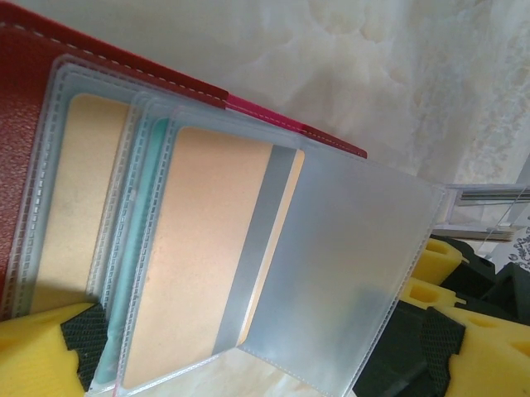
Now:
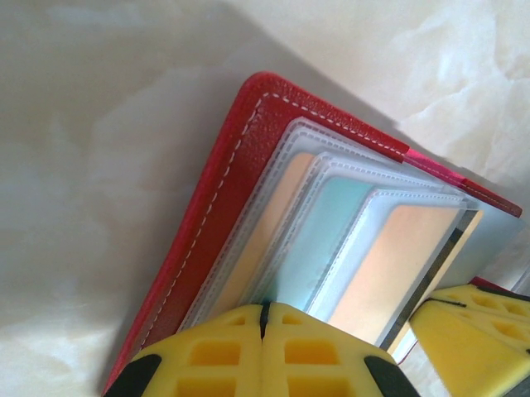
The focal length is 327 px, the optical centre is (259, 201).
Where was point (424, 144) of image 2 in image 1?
[268, 93]
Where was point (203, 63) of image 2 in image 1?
out of view
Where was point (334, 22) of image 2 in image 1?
out of view
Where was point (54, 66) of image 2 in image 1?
out of view
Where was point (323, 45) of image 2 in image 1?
out of view
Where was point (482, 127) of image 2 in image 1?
[319, 78]
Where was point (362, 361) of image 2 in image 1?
on the gripper
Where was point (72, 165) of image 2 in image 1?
out of view
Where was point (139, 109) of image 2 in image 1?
out of view
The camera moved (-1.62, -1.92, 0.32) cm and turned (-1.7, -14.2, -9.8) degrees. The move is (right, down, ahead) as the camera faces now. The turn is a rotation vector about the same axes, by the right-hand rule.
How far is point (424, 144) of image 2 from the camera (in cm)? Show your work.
In image 1: (268, 93)
Lens distortion: small
Corrected for the turn = (268, 93) rotated by (1.7, 14.2, 9.8) degrees = (372, 87)
Disparity in y = 87 − 144 = -57 px
Pixels from centre = 87 − 201 = -114 px
Depth = (focal length × move down − pixels from centre × move ahead) / disparity = (327 × (-1.92) − (-114) × 0.32) / (-57) = (-627.84 − (-36.48)) / (-57) = -591.36 / (-57) = 10.4 cm
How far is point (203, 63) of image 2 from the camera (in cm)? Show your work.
In image 1: out of view, so can't triangulate
Estimated depth ≈ 6.3 cm
